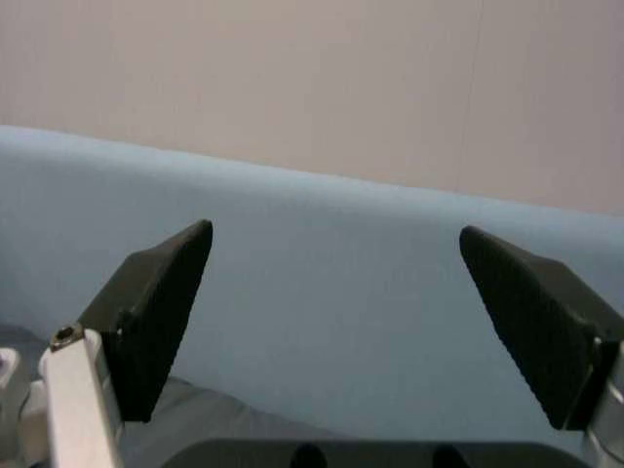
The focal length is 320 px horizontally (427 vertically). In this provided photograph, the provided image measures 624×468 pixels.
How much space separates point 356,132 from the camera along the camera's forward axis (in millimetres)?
640

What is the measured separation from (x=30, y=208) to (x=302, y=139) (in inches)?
26.05

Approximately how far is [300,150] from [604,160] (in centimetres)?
55.5

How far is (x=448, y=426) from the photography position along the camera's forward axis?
61.4 cm

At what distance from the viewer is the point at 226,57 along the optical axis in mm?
665

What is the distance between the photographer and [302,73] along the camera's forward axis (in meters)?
0.641

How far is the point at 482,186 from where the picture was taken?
23.79 inches

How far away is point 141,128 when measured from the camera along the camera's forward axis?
73.1cm

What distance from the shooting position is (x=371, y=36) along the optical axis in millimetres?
605

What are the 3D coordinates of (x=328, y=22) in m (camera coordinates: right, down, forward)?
(0.038, -0.311, 0.615)

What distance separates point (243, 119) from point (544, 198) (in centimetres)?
60.5

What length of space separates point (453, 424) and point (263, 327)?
0.404 m

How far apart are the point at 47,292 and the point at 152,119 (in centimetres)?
42.2

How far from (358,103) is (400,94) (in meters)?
0.082

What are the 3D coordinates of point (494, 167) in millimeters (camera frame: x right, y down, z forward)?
(355, -97, 598)

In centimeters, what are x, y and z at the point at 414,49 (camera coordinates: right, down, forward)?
(20.1, -26.4, 59.5)

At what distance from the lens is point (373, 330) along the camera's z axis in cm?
61.9

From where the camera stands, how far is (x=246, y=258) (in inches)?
25.88
